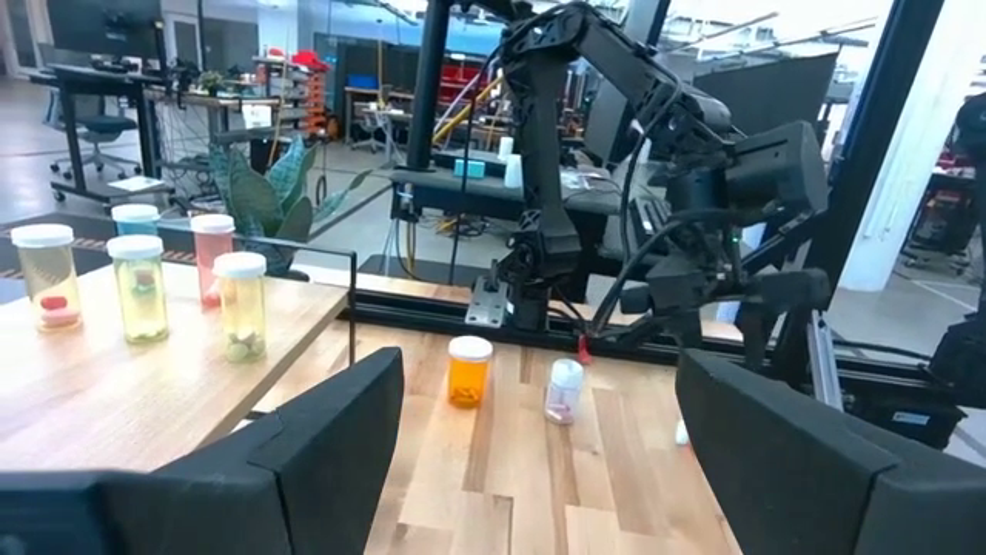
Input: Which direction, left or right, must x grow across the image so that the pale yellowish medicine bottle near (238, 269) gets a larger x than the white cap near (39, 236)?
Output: right
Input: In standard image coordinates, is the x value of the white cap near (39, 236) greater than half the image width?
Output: no
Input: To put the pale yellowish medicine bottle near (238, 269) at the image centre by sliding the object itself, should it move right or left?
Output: right
